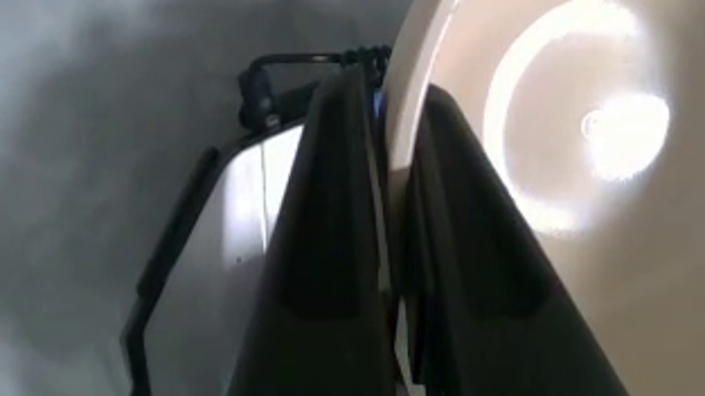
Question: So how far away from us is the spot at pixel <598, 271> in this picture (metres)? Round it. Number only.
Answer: 0.17

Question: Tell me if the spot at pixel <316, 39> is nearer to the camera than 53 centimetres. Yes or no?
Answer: no

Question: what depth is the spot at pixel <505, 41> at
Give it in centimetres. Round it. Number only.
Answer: 16

